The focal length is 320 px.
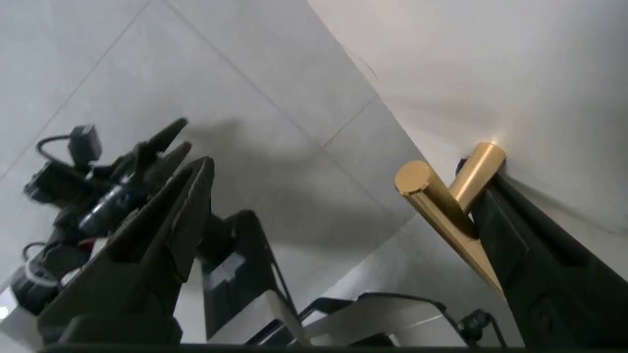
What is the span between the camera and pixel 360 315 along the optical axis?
0.759 m

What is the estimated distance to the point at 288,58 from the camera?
0.568 m

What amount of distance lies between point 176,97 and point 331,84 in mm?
280

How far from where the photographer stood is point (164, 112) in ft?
1.871

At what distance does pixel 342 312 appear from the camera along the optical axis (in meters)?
0.790

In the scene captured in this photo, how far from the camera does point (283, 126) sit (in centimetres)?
64.7

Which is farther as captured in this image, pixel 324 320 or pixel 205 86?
pixel 324 320

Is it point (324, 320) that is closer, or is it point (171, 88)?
point (171, 88)

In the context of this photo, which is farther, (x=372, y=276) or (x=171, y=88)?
(x=372, y=276)

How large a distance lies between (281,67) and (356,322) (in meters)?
0.591

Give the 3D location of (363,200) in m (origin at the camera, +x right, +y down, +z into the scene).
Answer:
(0.131, 0.067, 0.858)

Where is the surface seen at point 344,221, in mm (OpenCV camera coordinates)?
(84, 127, 891)

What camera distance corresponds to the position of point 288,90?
60.0cm

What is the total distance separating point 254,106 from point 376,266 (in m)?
0.652

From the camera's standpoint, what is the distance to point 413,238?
0.951 meters

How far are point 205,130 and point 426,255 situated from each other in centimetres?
67.6

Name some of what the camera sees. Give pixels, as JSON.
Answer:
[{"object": "handle", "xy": [446, 210]}]

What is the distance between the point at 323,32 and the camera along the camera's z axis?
56.0cm
